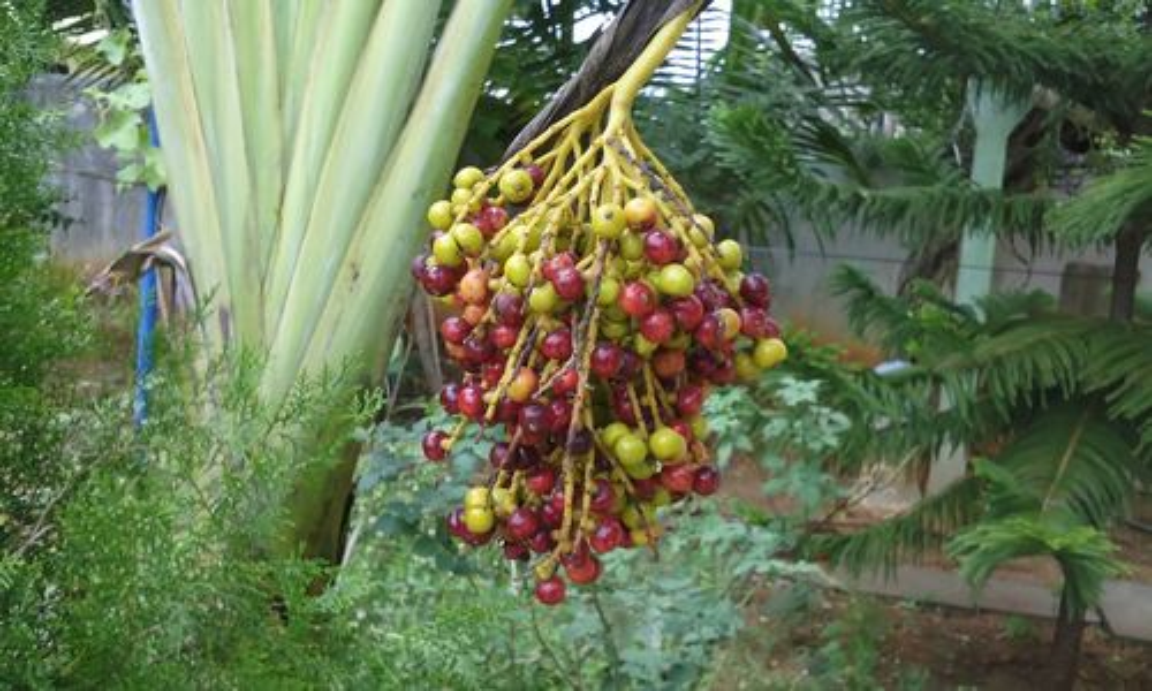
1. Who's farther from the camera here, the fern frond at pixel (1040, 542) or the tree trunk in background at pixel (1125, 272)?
The tree trunk in background.
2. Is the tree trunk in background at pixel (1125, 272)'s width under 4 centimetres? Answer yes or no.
No.
